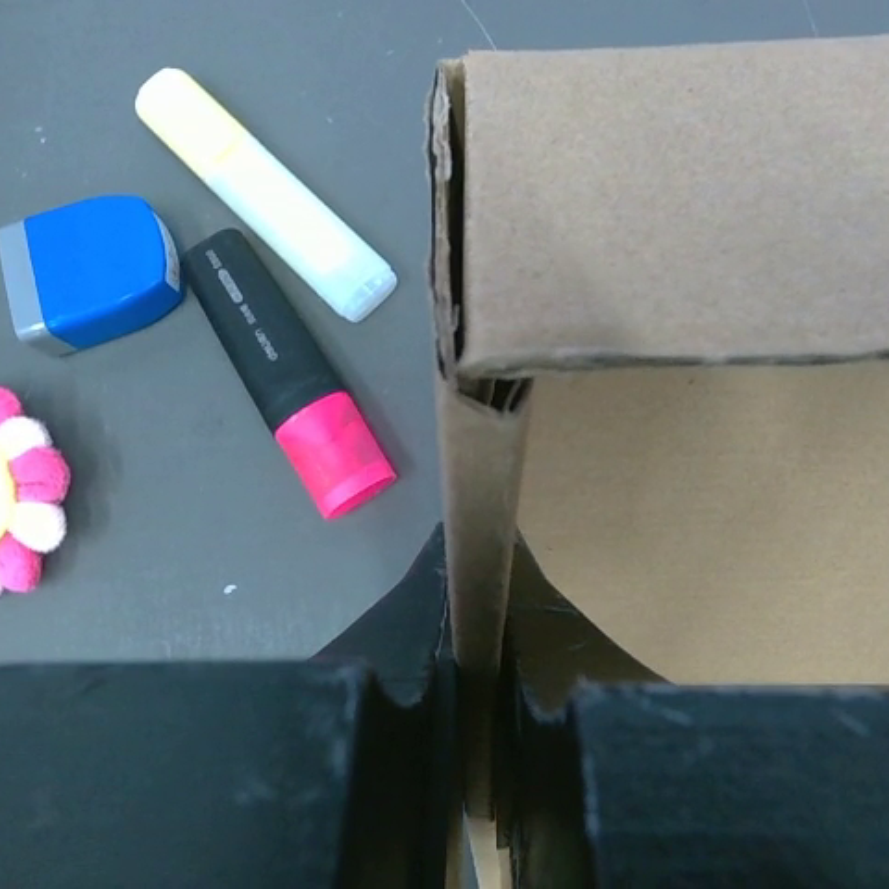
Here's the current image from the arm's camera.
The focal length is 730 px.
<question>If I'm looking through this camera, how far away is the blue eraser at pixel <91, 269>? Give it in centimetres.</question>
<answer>23.4 cm</answer>
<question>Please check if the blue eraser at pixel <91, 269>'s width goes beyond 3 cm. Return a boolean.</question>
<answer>true</answer>
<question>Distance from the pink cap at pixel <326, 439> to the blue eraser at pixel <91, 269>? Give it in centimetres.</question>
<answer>9.8 cm</answer>
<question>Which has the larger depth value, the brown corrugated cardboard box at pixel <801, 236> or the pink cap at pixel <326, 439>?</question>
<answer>the pink cap</answer>
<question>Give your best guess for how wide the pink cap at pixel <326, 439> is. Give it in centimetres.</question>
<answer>2.6 cm</answer>
